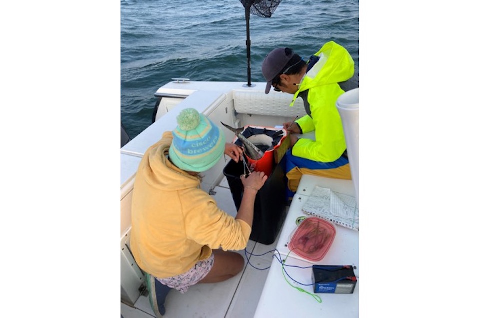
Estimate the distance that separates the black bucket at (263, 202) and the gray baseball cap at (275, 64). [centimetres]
It's about 66 centimeters.
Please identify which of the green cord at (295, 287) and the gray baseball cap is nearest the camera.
That's the green cord.
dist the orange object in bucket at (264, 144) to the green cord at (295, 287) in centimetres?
Somewhere around 73 centimeters.
